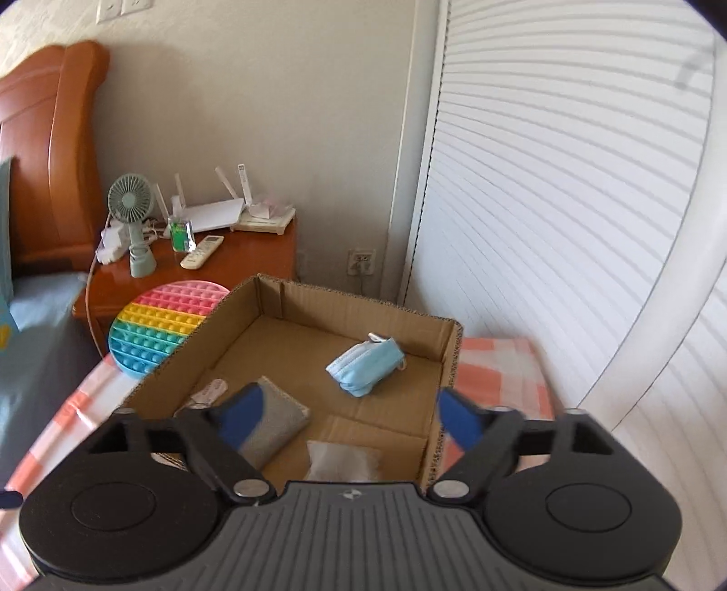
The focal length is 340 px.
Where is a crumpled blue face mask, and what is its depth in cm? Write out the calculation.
Position in the image: (366, 366)
Endpoints: (353, 346), (380, 380)
Size in pixels = sqrt((380 - 353)^2 + (380 - 346)^2) = 43 px
True size: about 4.5 cm
Depth = focal length * true size / size in pixels = 340 * 4.5 / 43 = 35.6 cm
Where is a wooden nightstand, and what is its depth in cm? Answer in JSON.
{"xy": [255, 246], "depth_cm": 72.5}
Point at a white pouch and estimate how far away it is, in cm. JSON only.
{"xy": [343, 459], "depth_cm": 27.4}
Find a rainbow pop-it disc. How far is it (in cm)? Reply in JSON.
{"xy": [161, 325], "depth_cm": 41.0}
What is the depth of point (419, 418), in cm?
32.6
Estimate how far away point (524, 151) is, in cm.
41.8
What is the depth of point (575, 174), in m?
0.323
